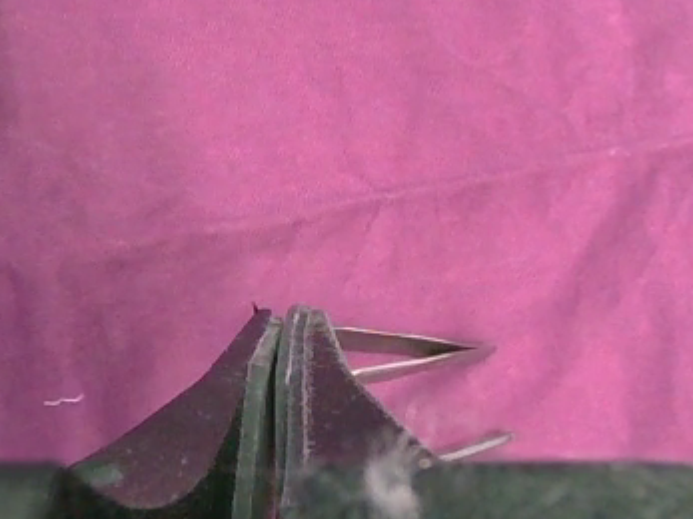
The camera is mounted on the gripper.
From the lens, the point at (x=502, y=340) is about 245 millimeters away.
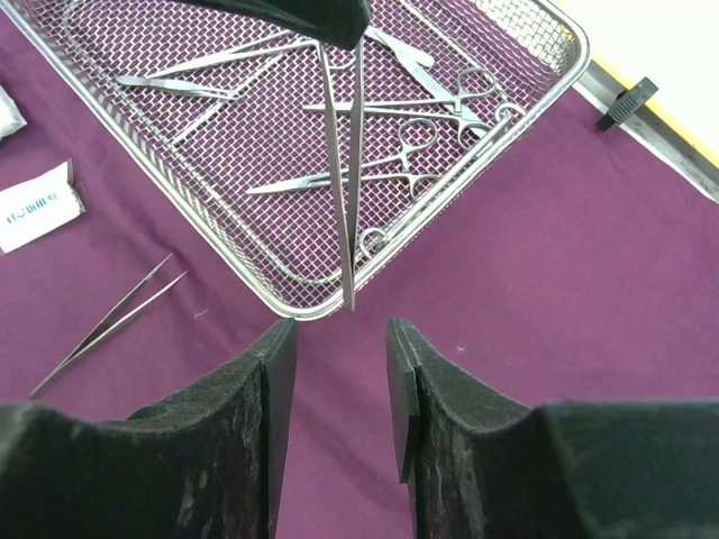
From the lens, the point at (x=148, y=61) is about 336 millimeters away.
